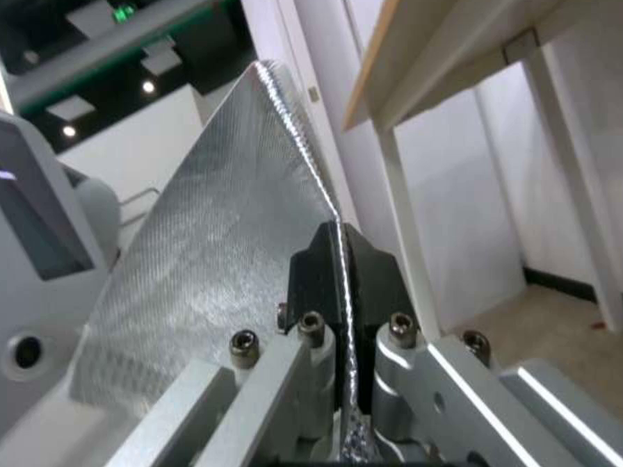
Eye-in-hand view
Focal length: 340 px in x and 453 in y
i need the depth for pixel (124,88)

4884 millimetres.

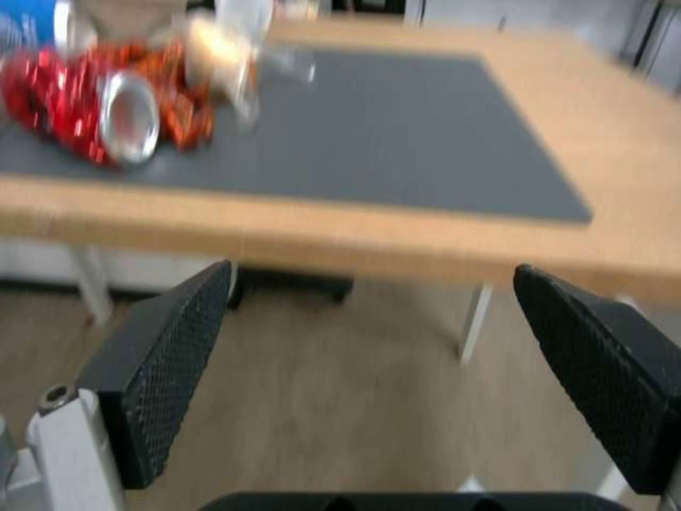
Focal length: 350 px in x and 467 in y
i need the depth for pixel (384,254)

226 millimetres.

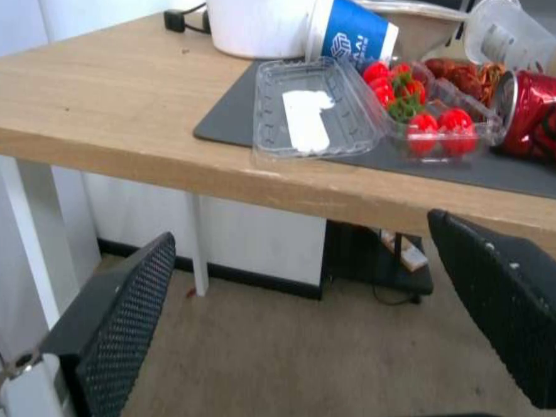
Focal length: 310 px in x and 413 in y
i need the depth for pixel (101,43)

515 millimetres.

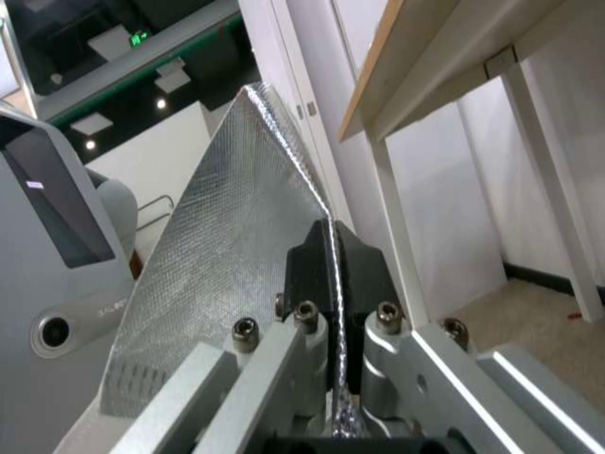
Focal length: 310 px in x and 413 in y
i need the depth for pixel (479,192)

1402 millimetres.

